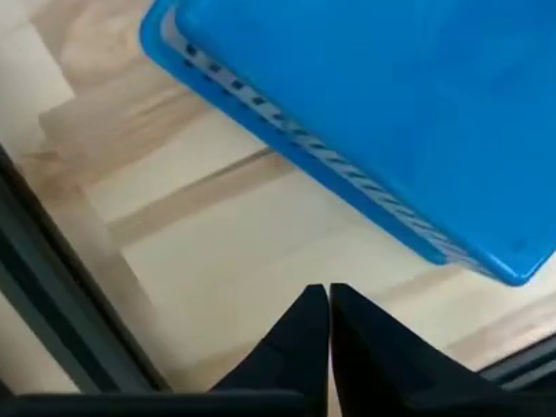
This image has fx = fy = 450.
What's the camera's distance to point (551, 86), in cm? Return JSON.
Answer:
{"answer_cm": 11.9}
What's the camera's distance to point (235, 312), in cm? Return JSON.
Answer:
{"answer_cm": 19.1}
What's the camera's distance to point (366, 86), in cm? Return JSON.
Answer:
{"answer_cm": 11.4}
